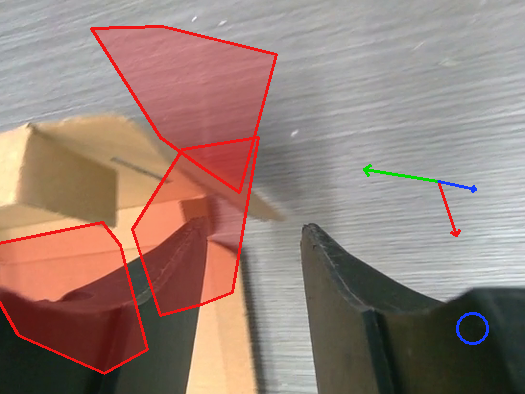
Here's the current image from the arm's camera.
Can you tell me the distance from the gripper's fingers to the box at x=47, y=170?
0.078m
